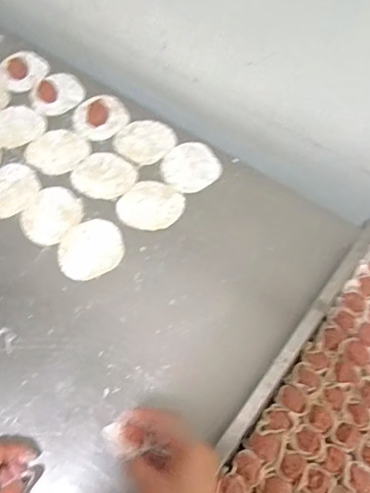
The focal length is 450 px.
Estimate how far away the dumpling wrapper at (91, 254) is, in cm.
59.9
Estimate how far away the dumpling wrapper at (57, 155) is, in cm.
67.2
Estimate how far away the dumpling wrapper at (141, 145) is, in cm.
67.6
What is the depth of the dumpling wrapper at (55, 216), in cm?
62.1
